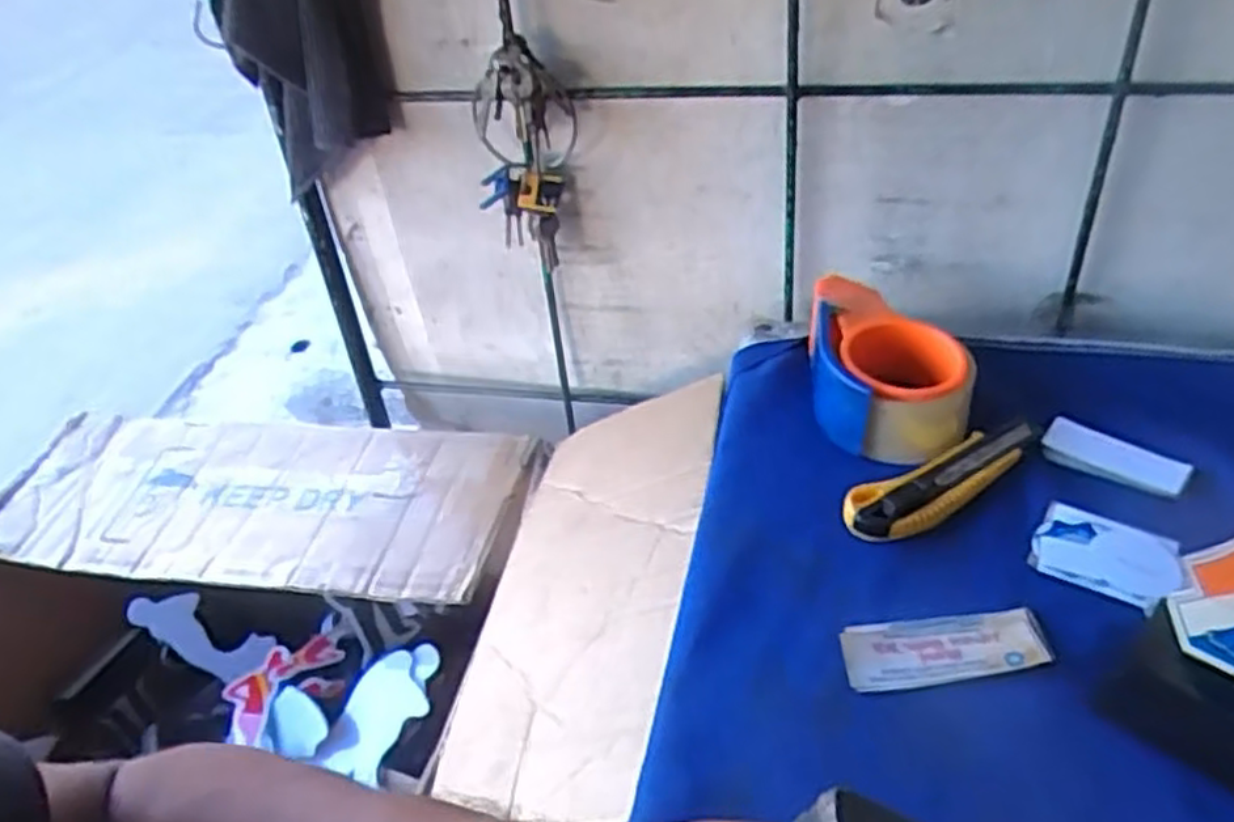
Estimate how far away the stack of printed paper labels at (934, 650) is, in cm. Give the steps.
Edges: (843, 664), (1047, 641)
True span across the view ~ 10.9 cm
Span in the image = sqrt((1047 - 843)**2 + (664 - 641)**2) = 205 px
Focal length ~ 910 px
Distance = focal length * true span / span in the image = 910 * 10.9 / 205 = 48.4 cm
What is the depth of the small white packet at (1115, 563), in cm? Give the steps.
Edges: (1035, 531), (1184, 585)
True span across the view ~ 9.1 cm
Span in the image = sqrt((1184 - 1035)**2 + (585 - 531)**2) = 158 px
Distance = focal length * true span / span in the image = 910 * 9.1 / 158 = 52.4 cm
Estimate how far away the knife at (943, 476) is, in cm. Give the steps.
Edges: (844, 526), (1039, 434)
True span across the view ~ 13.5 cm
Span in the image = sqrt((1039 - 844)**2 + (526 - 434)**2) = 216 px
Distance = focal length * true span / span in the image = 910 * 13.5 / 216 = 56.9 cm
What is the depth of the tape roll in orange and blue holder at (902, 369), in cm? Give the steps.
Edges: (873, 288), (874, 461)
True span across the view ~ 12.1 cm
Span in the image = sqrt((874 - 873)**2 + (461 - 288)**2) = 173 px
Distance = focal length * true span / span in the image = 910 * 12.1 / 173 = 63.6 cm
